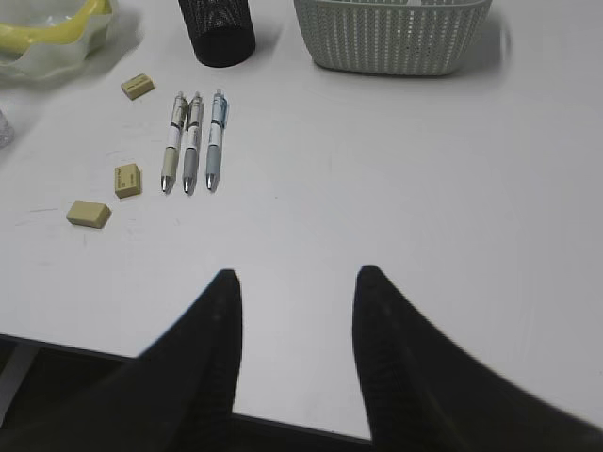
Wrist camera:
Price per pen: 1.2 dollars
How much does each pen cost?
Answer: 1.2 dollars
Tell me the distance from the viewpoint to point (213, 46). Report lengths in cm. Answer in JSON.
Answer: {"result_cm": 53}
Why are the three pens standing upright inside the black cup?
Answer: The three pens are not in the cup; they are lying flat on the table.
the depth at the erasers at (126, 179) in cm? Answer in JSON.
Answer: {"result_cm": 44}
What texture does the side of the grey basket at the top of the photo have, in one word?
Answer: Woven
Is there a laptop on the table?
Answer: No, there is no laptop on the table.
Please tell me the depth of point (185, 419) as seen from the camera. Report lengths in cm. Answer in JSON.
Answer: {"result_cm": 6}
